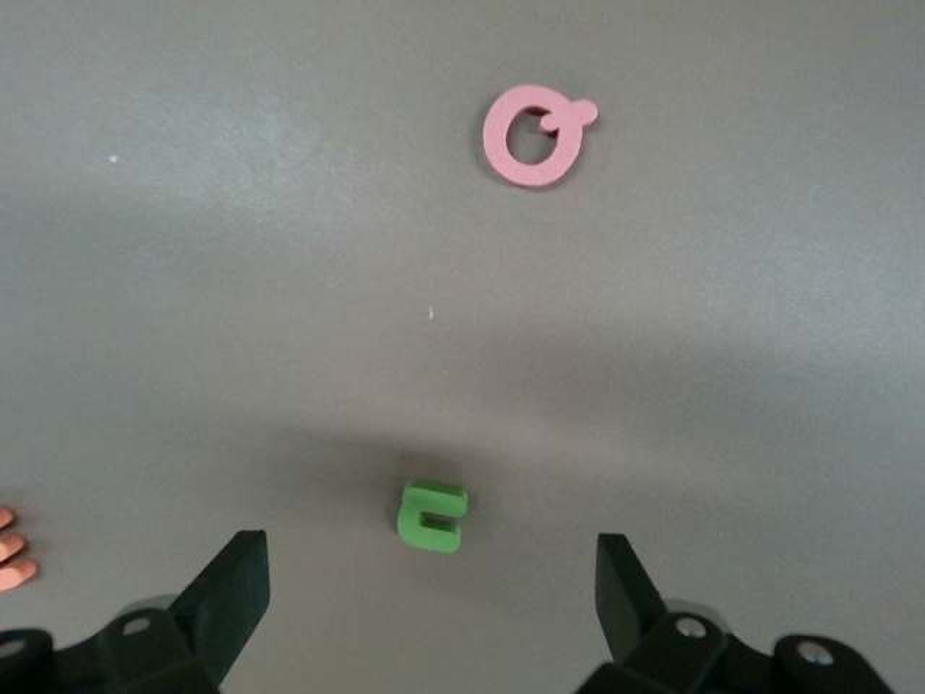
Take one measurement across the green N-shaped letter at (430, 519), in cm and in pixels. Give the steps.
Real span ≈ 2.5 cm
Opposite edges: (425, 548), (438, 484)
Span in pixels = sqrt((438 - 425)^2 + (548 - 484)^2) = 65 px
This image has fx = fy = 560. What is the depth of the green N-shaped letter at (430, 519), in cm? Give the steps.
Distance from the camera = focal length * real span / span in pixels = 560 * 2.5 / 65 = 21.5 cm
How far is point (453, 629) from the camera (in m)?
0.223
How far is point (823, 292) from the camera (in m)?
0.200
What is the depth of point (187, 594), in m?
0.117
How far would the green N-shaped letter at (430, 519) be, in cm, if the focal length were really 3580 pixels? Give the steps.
Distance from the camera = focal length * real span / span in pixels = 3580 * 2.5 / 65 = 137.7 cm
